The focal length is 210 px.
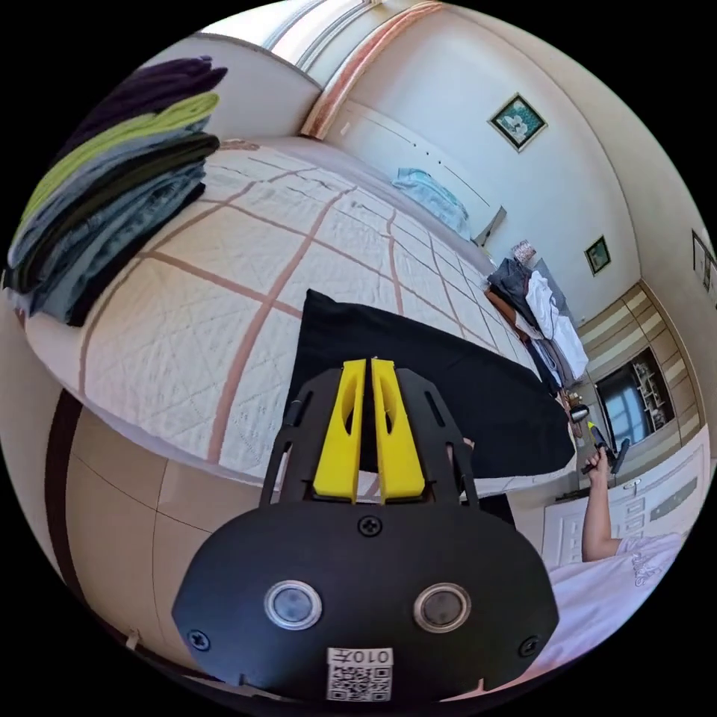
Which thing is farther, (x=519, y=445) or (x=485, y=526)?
(x=519, y=445)

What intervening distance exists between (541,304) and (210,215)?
1.239m

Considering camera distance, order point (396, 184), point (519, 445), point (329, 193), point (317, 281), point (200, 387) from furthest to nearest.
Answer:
point (396, 184) → point (329, 193) → point (519, 445) → point (317, 281) → point (200, 387)

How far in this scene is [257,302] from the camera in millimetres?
237

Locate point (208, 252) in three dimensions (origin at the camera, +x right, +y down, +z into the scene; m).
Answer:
(-0.218, -0.164, 0.229)

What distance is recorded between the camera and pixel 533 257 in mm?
1937

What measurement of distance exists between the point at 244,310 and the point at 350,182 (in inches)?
37.57

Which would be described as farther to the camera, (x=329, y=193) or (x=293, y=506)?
(x=329, y=193)

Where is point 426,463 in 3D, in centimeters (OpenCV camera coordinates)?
(2.3, 3.4, 6.7)

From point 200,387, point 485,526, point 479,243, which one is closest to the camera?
point 485,526

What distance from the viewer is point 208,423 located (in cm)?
17.9

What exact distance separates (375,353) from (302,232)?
0.299m

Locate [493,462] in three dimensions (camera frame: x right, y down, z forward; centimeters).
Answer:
(27.2, 19.7, 35.0)

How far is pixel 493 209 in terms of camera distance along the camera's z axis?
1718mm

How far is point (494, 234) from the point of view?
76.72 inches

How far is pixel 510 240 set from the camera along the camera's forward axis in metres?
1.966

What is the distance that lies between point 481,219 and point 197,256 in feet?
8.990

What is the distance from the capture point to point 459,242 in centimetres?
132.7

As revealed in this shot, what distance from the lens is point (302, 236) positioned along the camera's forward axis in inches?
14.23

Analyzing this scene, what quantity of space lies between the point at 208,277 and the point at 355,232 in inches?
15.40

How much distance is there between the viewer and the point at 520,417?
45.4 cm

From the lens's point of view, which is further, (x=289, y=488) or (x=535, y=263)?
(x=535, y=263)

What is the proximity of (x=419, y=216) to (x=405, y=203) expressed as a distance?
16.9 cm
